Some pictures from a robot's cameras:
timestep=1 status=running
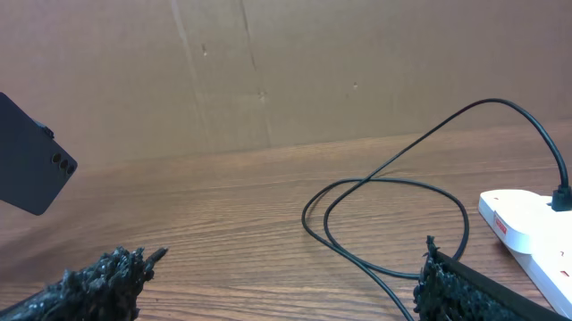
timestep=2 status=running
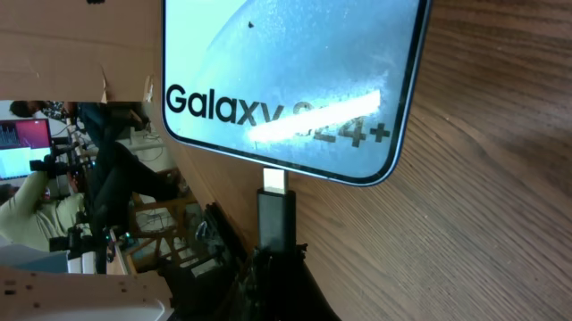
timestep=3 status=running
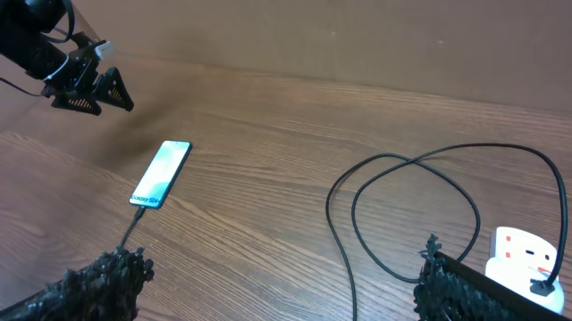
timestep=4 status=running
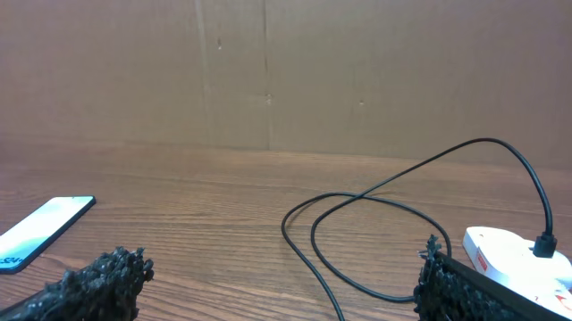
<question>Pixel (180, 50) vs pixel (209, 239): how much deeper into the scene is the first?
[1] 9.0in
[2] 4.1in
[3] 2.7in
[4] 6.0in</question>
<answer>[1]</answer>
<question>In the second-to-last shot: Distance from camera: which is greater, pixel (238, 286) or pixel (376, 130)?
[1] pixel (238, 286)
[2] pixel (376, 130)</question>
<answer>[2]</answer>
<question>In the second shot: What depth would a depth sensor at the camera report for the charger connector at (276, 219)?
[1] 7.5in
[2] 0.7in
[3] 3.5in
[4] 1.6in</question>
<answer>[3]</answer>
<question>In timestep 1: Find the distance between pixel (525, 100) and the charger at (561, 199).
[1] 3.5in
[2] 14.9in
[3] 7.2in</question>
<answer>[2]</answer>
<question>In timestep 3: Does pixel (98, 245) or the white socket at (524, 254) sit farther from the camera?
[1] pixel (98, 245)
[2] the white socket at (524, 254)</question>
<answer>[1]</answer>
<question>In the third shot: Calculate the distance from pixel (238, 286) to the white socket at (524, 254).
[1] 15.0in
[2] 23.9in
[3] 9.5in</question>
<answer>[1]</answer>
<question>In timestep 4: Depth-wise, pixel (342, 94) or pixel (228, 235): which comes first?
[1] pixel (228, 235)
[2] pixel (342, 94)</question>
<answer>[1]</answer>
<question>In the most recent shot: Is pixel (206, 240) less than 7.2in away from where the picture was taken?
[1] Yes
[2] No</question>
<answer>[2]</answer>
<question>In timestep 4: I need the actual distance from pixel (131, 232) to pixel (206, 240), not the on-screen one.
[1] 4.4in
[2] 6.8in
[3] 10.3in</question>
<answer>[1]</answer>
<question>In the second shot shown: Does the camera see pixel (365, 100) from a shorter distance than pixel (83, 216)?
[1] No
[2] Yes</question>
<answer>[2]</answer>
